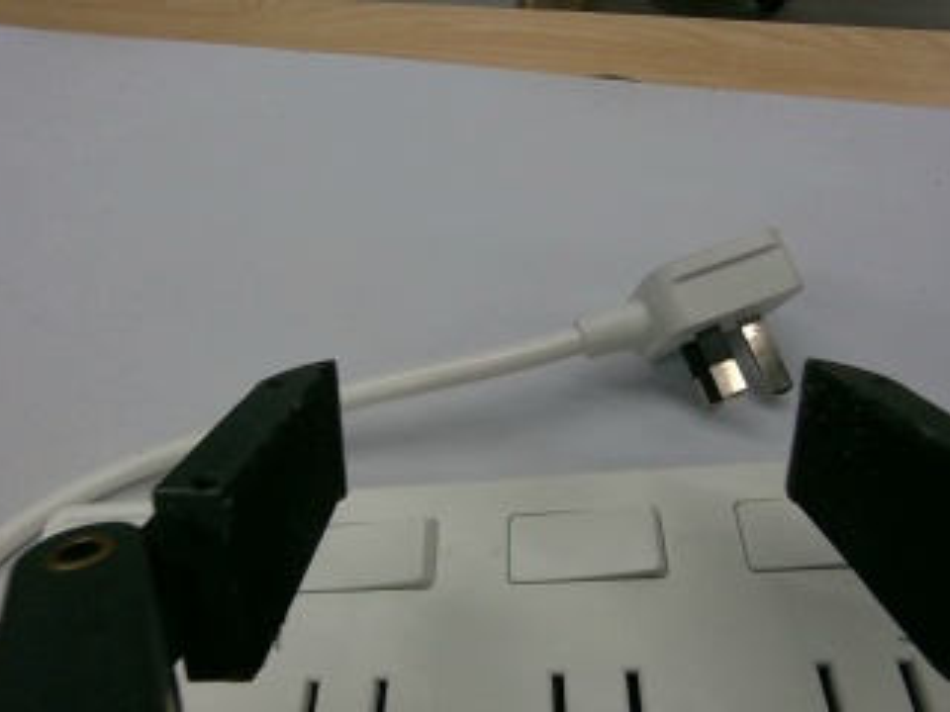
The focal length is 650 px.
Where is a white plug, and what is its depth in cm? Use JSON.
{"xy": [705, 298], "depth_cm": 14.7}
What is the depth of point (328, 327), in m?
0.202
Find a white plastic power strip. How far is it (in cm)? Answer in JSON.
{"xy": [693, 606], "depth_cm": 11.4}
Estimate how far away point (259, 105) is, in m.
0.292
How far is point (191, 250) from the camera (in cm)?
23.5
